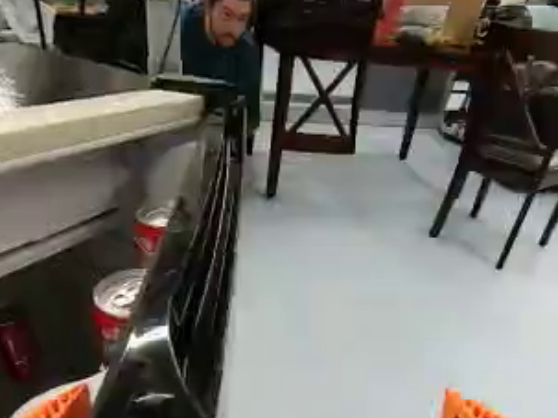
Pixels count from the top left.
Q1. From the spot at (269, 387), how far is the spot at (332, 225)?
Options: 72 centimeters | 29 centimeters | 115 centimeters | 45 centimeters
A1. 115 centimeters

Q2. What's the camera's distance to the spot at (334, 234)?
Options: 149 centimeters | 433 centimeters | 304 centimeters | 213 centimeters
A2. 213 centimeters

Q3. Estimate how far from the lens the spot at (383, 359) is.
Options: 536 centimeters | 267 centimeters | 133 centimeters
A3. 133 centimeters

